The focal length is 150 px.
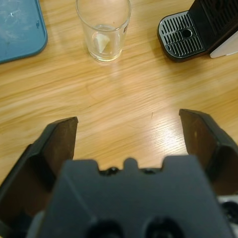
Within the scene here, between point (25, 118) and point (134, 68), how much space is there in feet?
0.696

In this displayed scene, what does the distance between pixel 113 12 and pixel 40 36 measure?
0.134 metres

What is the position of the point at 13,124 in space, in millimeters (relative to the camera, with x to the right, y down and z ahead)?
(-176, 9, 254)

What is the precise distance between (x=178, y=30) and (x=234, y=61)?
0.470ft

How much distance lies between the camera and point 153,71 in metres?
0.287

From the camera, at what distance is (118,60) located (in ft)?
0.930

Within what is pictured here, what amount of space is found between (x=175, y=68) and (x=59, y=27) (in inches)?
8.96

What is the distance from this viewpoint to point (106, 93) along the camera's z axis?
0.274 metres

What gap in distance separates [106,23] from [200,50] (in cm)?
18.1

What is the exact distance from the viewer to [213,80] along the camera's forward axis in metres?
0.294

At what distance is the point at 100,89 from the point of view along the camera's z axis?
27.4 cm

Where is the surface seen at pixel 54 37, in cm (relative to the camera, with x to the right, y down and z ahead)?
(-11.5, -14.5, 27.9)

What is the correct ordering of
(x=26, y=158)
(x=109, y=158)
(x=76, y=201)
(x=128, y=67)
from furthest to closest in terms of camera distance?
(x=128, y=67) → (x=109, y=158) → (x=26, y=158) → (x=76, y=201)

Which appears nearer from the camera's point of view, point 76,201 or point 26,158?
point 76,201

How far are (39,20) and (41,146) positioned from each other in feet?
0.954

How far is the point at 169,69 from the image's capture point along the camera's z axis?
0.951 ft

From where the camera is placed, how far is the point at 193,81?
291 millimetres

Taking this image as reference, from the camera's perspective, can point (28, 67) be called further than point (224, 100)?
No

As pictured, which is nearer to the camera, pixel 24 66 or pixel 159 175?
pixel 159 175

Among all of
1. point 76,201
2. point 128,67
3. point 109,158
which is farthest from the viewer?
point 128,67

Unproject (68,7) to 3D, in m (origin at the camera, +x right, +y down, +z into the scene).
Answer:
(-0.094, -0.205, 0.288)

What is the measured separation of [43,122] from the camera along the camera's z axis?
0.848ft

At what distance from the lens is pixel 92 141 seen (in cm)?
26.1
